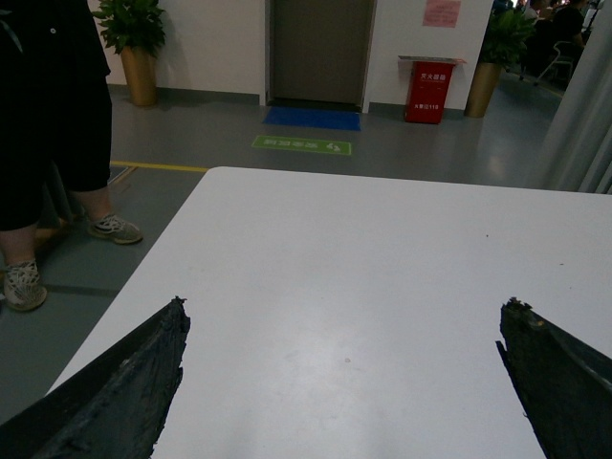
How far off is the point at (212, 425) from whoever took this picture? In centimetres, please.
Roughly 29.4 cm

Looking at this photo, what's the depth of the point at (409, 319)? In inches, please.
Roughly 15.9 in

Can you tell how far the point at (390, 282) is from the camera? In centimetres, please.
Roughly 46.0 cm

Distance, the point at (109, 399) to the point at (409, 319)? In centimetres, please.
Roughly 37.1 cm

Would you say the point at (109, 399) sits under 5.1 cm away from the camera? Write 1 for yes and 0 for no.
0

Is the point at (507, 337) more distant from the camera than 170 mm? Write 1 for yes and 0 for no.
0

